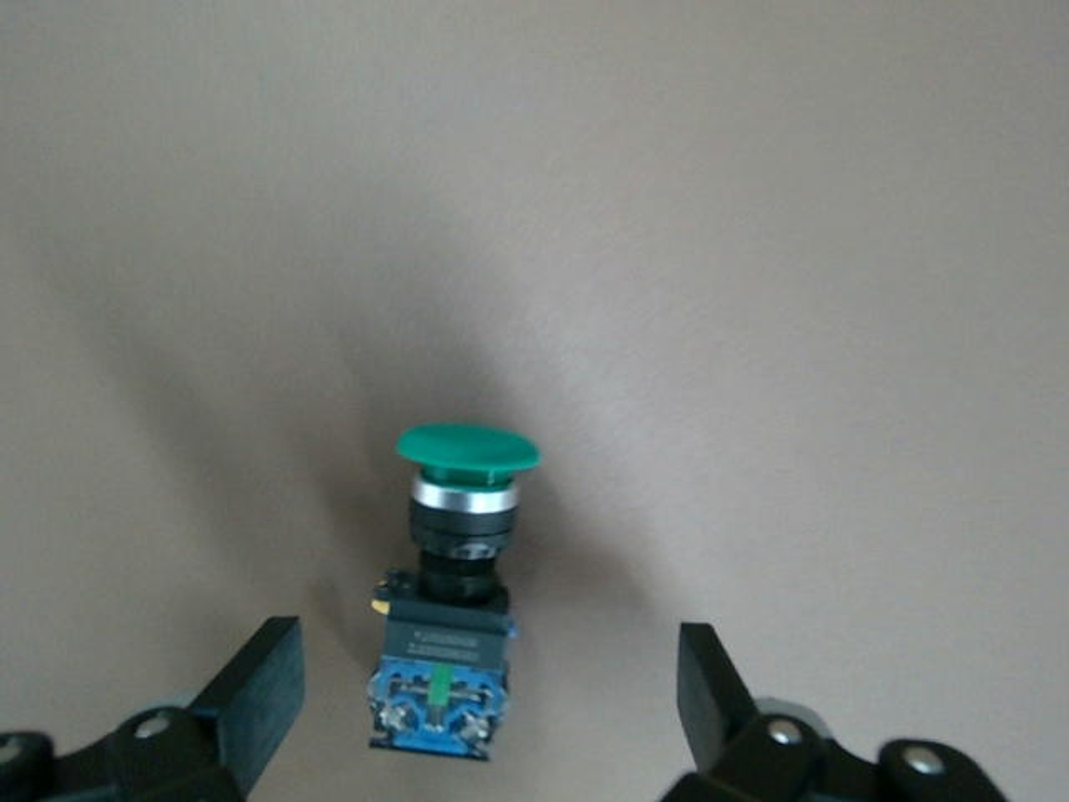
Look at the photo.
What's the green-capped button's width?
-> 1.6 cm.
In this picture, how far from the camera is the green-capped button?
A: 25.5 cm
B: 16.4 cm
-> B
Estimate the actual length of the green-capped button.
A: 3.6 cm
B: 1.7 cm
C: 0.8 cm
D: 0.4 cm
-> A
